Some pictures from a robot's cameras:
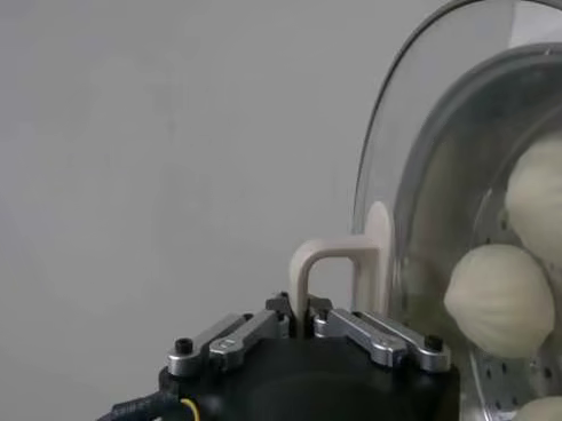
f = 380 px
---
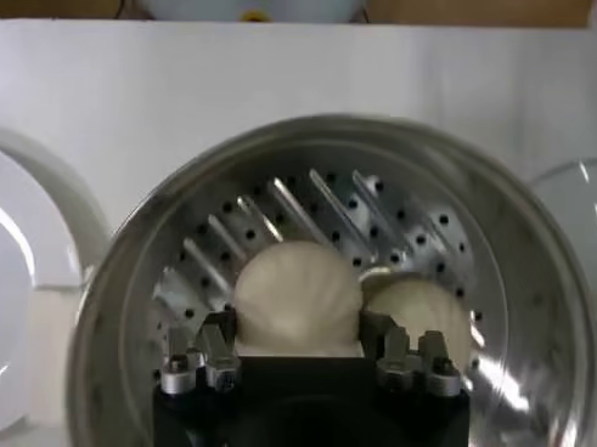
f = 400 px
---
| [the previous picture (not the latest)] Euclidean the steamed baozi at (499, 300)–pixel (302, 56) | 37 centimetres |
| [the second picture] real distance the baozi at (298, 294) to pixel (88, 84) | 33 centimetres |
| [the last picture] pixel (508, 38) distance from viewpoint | 45 centimetres |
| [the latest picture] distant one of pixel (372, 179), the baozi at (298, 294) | pixel (372, 179) |
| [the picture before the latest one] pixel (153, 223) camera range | 51 centimetres |
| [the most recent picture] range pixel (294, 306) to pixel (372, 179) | 11 centimetres |
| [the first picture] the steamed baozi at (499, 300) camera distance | 24 centimetres |
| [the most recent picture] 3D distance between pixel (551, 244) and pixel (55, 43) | 46 centimetres |
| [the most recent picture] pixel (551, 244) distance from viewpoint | 23 centimetres |
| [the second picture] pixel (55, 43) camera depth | 39 centimetres |
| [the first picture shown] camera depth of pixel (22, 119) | 49 centimetres |
